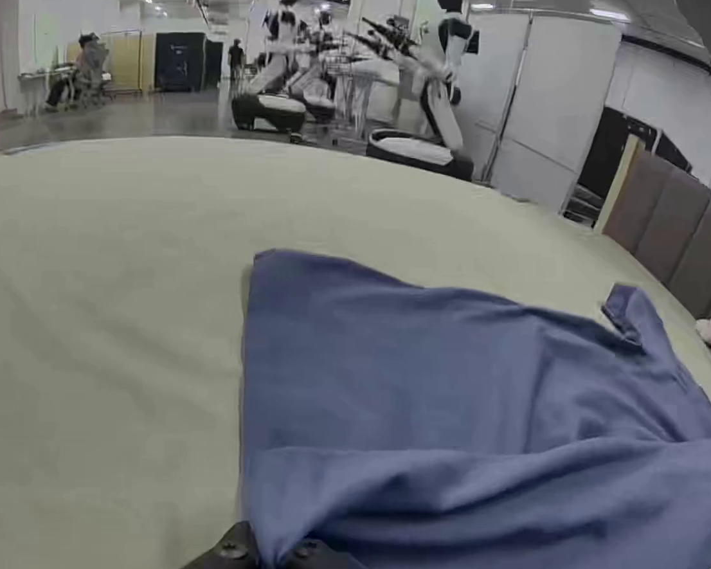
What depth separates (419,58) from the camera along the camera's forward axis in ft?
6.399

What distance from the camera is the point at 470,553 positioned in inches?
5.02

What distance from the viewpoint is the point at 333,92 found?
14.658ft

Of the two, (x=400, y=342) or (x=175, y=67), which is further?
(x=175, y=67)

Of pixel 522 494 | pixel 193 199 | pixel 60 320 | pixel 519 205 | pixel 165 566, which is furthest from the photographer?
pixel 519 205

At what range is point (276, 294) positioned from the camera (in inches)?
9.88

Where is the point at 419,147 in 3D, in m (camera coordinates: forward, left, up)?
(2.327, -0.442, 0.897)

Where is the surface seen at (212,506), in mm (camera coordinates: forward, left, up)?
(122, 56, -91)

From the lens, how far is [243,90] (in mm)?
3228

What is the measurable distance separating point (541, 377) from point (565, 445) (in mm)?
70

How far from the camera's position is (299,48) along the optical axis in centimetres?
297.0

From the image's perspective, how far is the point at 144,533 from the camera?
10.1 cm

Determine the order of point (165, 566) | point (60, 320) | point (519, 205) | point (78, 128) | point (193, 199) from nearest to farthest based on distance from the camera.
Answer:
point (165, 566) → point (60, 320) → point (193, 199) → point (519, 205) → point (78, 128)

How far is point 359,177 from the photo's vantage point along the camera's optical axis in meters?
0.658

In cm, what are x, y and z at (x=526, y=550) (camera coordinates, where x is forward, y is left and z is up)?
(13.4, -9.1, -11.7)

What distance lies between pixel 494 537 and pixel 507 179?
11.148ft

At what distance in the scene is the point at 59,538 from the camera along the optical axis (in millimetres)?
83

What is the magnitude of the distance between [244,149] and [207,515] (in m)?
0.693

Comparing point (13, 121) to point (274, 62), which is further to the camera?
point (13, 121)

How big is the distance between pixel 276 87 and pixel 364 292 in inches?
148.90

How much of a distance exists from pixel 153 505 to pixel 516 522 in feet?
0.546

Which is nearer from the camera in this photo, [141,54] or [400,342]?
[400,342]

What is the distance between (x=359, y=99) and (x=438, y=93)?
5.870 feet
